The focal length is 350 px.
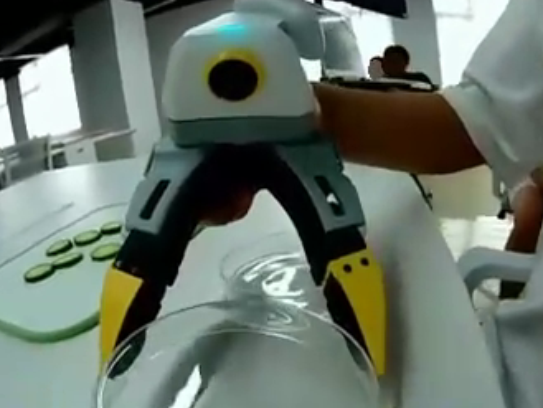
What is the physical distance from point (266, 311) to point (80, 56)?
5.147 meters

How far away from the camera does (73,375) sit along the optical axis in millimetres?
160

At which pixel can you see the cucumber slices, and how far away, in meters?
[86,238], 0.345 meters

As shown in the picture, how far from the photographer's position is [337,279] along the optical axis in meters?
0.145

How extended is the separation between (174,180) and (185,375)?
9.8 centimetres

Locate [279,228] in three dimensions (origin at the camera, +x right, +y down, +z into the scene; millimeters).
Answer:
(8, 25, 357)

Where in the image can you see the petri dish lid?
[236, 400]

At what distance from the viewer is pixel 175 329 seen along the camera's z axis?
14.4 cm

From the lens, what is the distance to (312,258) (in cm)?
17.1

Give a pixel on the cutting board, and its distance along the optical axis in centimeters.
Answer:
(23,309), 21.8 centimeters

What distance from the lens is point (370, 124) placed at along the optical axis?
286 millimetres

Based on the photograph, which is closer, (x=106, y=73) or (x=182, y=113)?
(x=182, y=113)

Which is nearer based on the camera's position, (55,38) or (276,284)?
(276,284)

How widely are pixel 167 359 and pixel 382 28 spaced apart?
5.043 meters

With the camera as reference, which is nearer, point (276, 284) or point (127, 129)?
point (276, 284)

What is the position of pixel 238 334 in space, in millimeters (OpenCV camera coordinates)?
(-15, 62, 159)

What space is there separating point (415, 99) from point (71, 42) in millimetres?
5880

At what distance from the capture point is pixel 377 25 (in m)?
4.214

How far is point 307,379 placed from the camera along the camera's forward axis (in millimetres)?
134

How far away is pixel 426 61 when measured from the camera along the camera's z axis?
423.6 centimetres
